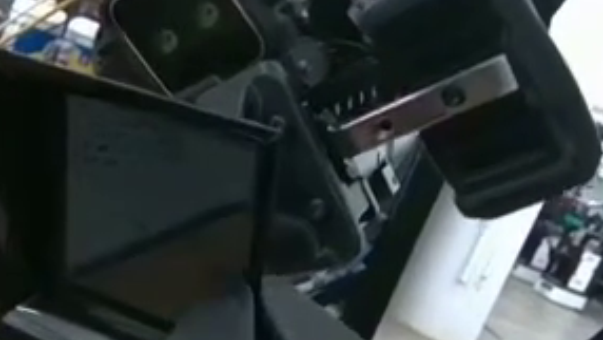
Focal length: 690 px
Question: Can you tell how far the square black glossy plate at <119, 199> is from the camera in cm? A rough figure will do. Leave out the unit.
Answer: 14

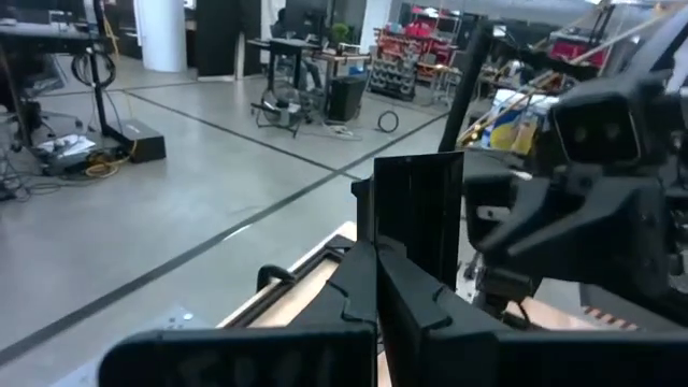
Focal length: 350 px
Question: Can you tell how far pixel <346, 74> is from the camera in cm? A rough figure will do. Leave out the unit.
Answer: 528

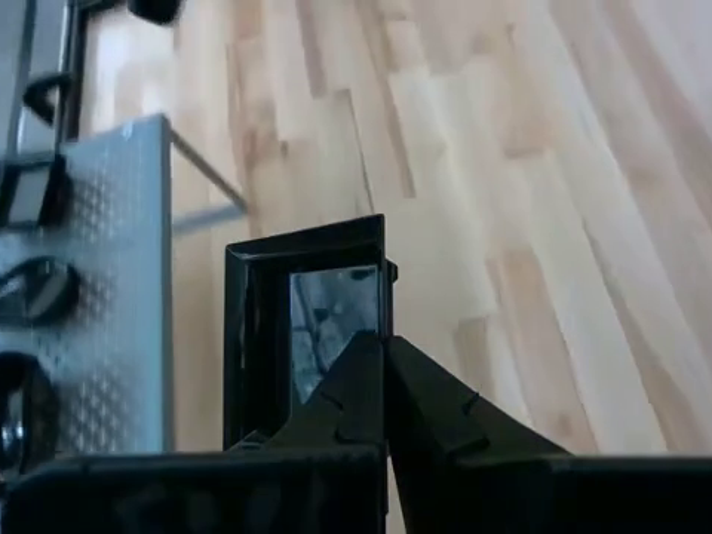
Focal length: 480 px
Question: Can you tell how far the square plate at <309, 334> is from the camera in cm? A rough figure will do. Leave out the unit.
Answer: 13

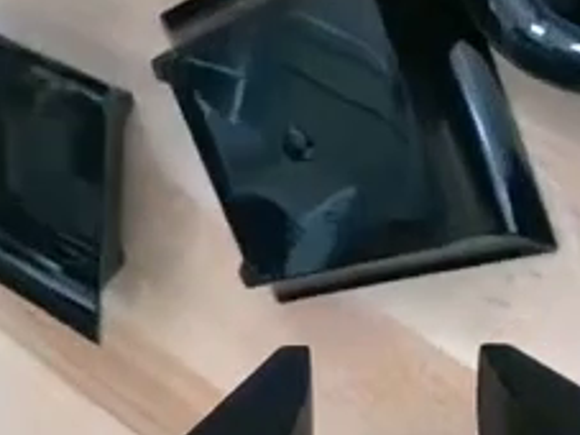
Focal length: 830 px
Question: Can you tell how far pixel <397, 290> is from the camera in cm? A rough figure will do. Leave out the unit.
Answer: 15

